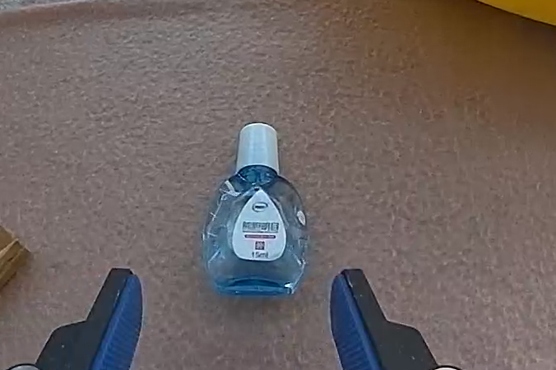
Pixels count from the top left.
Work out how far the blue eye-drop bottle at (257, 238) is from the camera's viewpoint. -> 5.5 inches
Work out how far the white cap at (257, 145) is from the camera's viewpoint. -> 6.4 inches
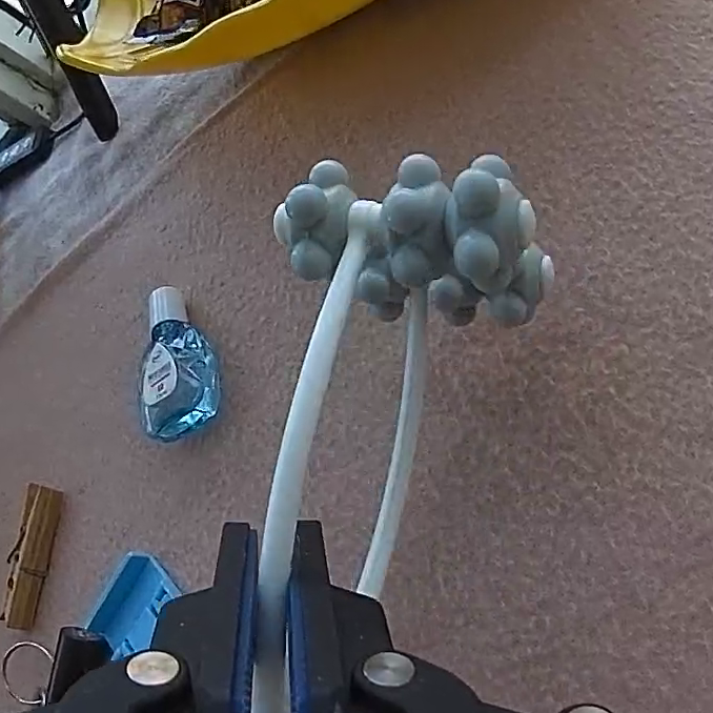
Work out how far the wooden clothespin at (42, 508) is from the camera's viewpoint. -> 9.4 inches
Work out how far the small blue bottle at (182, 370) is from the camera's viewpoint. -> 7.8 inches
